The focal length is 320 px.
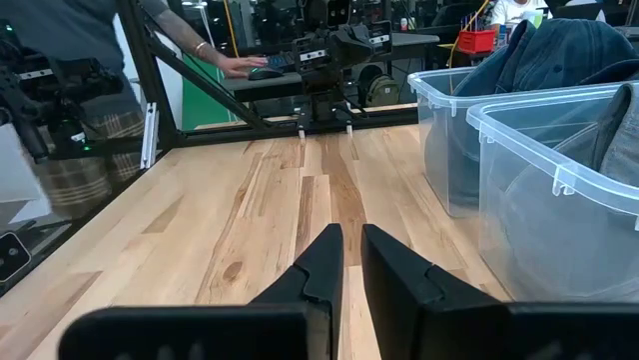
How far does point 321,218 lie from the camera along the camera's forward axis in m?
0.424

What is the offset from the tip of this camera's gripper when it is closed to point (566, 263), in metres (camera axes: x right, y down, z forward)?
(0.143, 0.035, 0.095)

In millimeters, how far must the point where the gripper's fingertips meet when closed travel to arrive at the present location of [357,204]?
339

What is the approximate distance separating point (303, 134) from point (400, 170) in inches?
10.99

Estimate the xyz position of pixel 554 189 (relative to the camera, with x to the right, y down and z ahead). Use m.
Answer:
(0.134, 0.005, 0.187)

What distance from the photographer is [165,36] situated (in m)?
0.711

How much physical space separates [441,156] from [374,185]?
0.422 feet

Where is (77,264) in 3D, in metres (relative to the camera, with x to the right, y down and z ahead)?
(-0.296, 0.101, 0.381)

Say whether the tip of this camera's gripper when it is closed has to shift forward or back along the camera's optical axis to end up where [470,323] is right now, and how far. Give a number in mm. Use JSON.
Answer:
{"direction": "back", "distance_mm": 66}

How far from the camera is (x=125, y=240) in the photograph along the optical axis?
42.1cm

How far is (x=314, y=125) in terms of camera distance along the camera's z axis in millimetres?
743

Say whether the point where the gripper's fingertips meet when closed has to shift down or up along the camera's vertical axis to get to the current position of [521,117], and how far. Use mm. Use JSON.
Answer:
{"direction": "up", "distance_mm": 80}

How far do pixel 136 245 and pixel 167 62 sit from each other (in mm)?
448

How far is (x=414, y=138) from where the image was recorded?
662 mm

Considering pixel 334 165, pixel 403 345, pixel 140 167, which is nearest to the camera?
pixel 403 345

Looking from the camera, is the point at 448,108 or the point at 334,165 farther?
the point at 334,165

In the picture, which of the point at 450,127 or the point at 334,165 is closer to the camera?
the point at 450,127

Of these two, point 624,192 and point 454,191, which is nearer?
point 624,192

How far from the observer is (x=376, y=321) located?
87mm

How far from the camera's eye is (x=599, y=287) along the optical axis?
0.184m

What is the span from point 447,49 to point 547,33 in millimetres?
2737

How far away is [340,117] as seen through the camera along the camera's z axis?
2.483 ft

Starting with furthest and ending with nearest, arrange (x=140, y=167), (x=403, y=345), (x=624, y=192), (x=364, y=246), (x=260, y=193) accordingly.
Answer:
(x=140, y=167)
(x=260, y=193)
(x=624, y=192)
(x=364, y=246)
(x=403, y=345)

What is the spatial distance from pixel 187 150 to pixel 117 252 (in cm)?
37.4

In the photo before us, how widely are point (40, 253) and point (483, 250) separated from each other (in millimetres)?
523

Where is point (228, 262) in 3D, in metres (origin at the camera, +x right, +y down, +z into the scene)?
(-0.109, 0.092, 0.362)

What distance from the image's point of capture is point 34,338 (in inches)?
11.31
